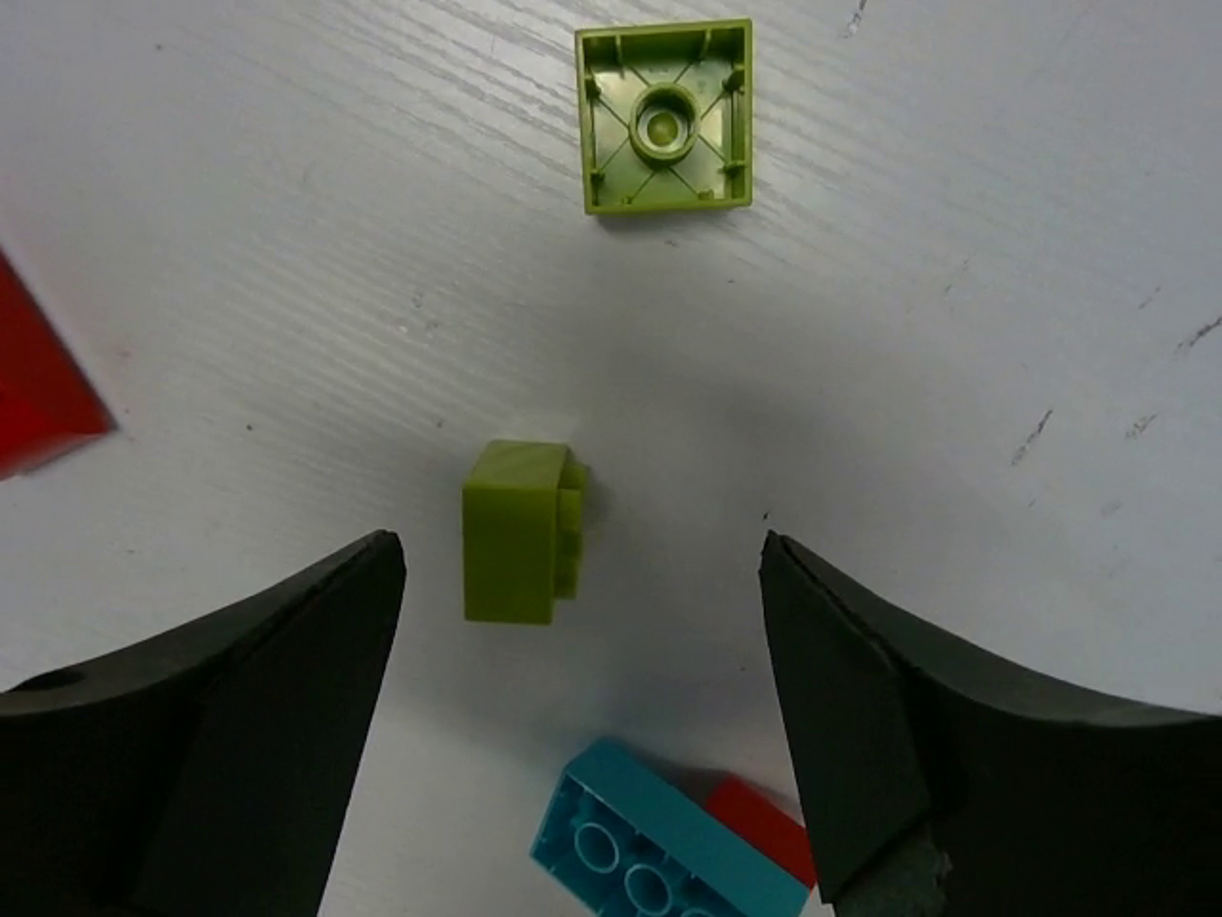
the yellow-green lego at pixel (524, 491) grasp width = 2.6 cm
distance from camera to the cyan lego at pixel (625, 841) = 18.4 cm
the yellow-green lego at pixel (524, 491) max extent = 4.1 cm
